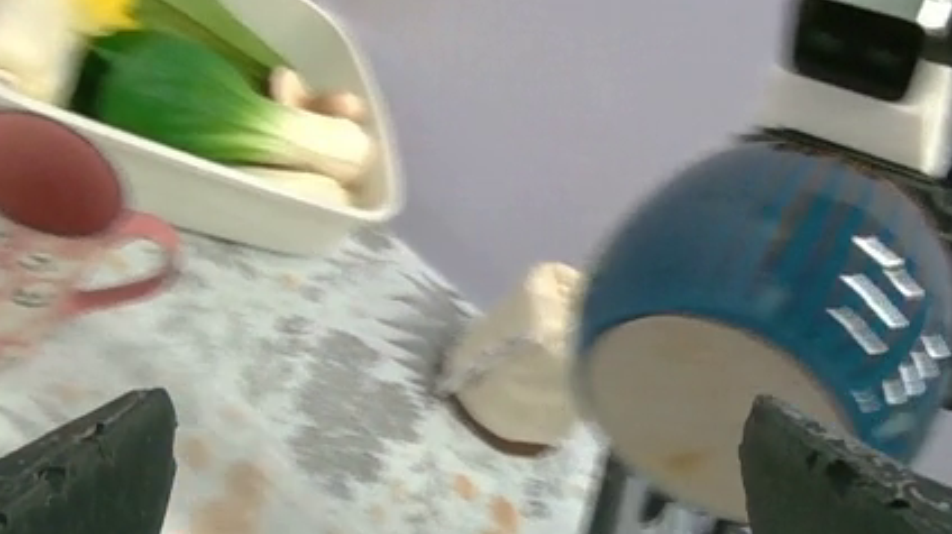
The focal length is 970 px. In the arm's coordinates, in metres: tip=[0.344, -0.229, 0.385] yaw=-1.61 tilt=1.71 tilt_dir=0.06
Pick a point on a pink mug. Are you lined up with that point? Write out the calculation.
Pink mug: at (25, 221)
Spot straight below the gripper: below the image
Error right in the image ≈ -0.069 m
Error up in the image ≈ 0.288 m
Image right, in the arm's axes = (cos(yaw), sin(yaw)) = (cos(-1.61), sin(-1.61)) = (-0.039, -0.999)
Image up, in the arm's axes = (-sin(yaw), cos(yaw)) = (0.999, -0.039)
Move = error right * image right + error up * image up = -0.069 * (-0.039, -0.999) + 0.288 * (0.999, -0.039) = (0.290, 0.058) m
Goal = tip + move = (0.344, -0.229) + (0.290, 0.058) = (0.634, -0.171) m
Length of the move = sqrt(0.290^2 + 0.058^2) = 0.296 m
Lined up (within 0.02 m)? 0.296 >= 0.02, so no
